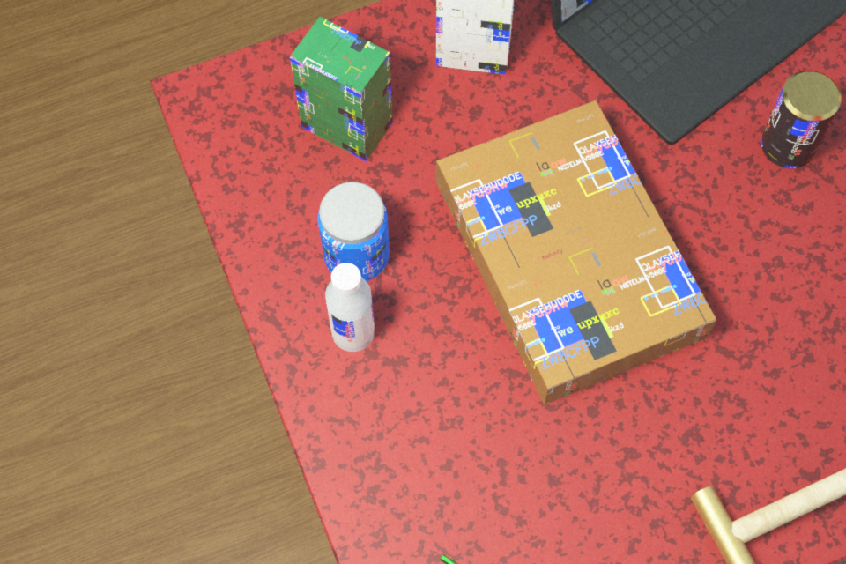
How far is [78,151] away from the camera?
108.97 inches

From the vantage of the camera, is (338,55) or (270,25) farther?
(270,25)

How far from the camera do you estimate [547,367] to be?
1.547m

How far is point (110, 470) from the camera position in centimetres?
251.3

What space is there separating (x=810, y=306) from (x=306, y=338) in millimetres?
579

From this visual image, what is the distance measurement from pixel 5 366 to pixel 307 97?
118.9 centimetres

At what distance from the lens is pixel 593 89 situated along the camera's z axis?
5.743 feet

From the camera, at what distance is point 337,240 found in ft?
5.083

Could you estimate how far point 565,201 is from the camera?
1.626 metres

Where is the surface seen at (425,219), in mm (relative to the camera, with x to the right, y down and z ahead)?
(3, -73, 1680)

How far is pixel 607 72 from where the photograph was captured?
1.746m

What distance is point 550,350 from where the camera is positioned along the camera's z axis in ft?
5.099

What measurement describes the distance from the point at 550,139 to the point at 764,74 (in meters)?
0.301

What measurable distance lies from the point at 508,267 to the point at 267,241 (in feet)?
0.952

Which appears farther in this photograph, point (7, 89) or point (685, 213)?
point (7, 89)

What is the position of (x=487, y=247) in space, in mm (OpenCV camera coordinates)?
(73, -39, 1604)

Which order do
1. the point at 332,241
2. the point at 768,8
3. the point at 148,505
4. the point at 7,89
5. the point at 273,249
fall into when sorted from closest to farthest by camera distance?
1. the point at 332,241
2. the point at 273,249
3. the point at 768,8
4. the point at 148,505
5. the point at 7,89
